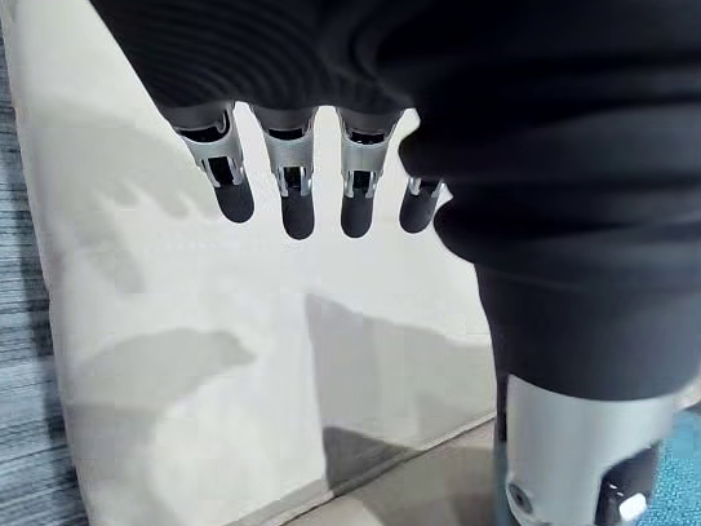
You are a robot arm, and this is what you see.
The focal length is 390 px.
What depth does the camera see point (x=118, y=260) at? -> Approximately 8.1 inches.
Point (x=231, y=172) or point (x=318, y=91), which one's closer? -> The closer one is point (x=318, y=91).
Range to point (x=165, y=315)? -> Around 8.2 inches.
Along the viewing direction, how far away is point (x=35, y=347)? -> Somewhere near 19.6 inches.
